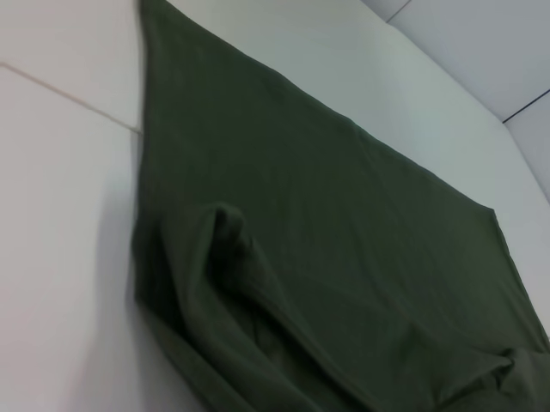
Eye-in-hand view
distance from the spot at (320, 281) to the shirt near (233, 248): 8.3 cm
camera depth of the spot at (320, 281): 35.7 cm
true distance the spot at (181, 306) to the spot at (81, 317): 5.1 cm
